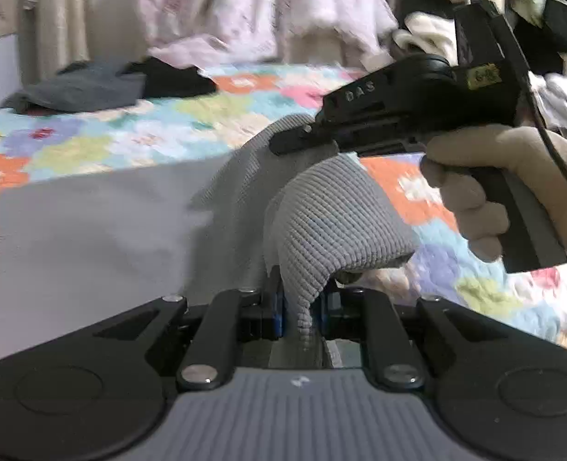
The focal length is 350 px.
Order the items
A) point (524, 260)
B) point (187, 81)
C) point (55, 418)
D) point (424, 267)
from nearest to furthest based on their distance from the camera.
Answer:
point (55, 418) → point (524, 260) → point (424, 267) → point (187, 81)

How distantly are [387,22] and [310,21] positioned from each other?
41.6cm

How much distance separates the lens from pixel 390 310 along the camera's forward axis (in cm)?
8.8

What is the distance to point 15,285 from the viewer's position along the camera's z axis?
8.68 inches

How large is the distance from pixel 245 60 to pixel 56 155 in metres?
0.645

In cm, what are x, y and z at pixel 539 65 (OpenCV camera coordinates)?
(128.7, -79.5, 123.4)

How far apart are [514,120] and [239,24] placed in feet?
2.980

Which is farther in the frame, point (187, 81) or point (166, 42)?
point (166, 42)

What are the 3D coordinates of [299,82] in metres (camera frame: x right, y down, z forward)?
(0.034, -0.336, 0.741)

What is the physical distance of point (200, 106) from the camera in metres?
0.586

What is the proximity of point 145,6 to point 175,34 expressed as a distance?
172mm

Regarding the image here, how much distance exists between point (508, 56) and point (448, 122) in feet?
0.178

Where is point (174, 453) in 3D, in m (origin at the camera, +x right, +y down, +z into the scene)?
(-0.017, 0.036, 0.044)

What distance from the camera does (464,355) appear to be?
0.208 ft

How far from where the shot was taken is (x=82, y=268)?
0.236 m

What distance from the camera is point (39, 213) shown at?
0.271 meters

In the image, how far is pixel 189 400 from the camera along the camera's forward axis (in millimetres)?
57

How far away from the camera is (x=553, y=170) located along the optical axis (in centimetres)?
13.1

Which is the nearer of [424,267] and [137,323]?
[137,323]

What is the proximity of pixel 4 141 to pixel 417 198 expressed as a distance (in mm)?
635

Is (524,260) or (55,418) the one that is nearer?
(55,418)

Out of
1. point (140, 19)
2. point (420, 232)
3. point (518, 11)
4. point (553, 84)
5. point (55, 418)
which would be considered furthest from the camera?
point (518, 11)

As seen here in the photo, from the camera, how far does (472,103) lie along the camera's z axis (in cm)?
15.6
